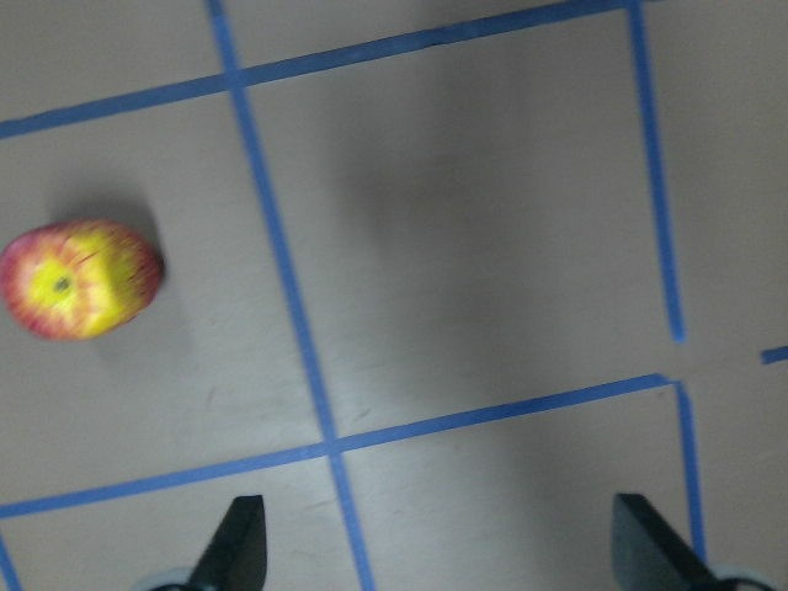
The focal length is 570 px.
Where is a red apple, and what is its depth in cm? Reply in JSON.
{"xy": [78, 277], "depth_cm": 29.8}
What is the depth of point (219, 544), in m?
0.120
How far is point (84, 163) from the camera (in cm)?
34.0
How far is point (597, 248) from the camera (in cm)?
36.4
